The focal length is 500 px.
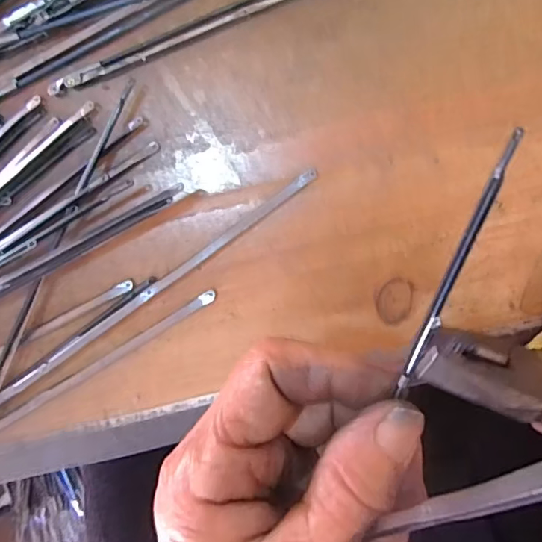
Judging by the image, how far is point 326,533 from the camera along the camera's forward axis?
6.00 inches

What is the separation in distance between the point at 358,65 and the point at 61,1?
144 mm

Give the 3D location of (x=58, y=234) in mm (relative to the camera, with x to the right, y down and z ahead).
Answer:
(-96, -19, 241)

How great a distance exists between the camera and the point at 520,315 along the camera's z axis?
221 millimetres

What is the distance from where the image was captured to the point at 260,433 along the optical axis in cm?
16.2

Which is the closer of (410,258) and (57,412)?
(410,258)

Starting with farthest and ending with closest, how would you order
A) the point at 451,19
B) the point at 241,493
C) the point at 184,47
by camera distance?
1. the point at 184,47
2. the point at 451,19
3. the point at 241,493

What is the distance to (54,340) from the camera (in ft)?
0.842

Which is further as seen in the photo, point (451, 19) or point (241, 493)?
point (451, 19)

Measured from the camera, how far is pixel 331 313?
0.773ft

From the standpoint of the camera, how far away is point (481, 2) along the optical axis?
0.670 ft

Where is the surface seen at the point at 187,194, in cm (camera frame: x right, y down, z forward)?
(-3.8, -3.7, 23.7)

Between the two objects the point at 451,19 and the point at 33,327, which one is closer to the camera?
the point at 451,19

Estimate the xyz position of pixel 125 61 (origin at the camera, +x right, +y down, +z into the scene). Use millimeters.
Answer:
(-69, -101, 232)

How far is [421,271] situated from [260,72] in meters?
0.119

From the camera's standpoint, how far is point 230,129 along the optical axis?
0.231 metres

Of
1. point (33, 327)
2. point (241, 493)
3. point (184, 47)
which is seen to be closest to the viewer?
point (241, 493)

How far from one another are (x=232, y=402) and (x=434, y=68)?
0.534 feet

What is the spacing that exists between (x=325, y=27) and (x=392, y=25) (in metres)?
0.031

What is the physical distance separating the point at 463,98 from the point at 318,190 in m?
0.079

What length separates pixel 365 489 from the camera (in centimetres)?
15.4

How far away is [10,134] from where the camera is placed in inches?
9.59

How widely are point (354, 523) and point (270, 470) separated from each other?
28mm
